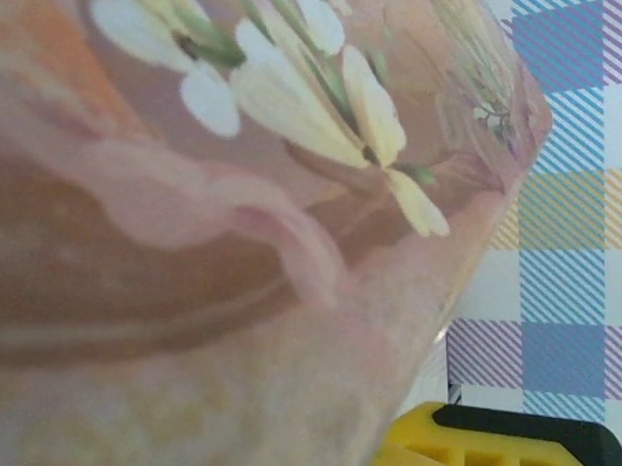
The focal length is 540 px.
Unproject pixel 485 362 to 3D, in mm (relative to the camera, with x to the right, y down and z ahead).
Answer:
(220, 164, 687)

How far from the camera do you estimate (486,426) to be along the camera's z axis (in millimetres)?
117

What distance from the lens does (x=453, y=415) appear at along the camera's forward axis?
11.8 centimetres

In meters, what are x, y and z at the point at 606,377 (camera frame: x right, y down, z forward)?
(0.338, 0.166, 0.627)

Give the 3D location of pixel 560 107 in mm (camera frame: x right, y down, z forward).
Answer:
(274, -138, 610)

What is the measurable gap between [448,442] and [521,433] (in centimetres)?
1.8

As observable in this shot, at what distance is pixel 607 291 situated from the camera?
0.61 m

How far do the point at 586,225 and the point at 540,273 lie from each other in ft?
0.24

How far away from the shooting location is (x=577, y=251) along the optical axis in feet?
2.04

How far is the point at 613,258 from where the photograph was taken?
60.8 centimetres

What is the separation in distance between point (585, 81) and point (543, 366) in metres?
0.33

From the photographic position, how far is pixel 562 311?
2.095 feet

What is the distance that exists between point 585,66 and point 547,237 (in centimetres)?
18.9

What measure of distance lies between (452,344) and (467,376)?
44 mm

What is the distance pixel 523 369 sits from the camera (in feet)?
2.19

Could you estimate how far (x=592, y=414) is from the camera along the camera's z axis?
63.9cm

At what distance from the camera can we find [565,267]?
631 mm

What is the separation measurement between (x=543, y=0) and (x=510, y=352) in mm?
406
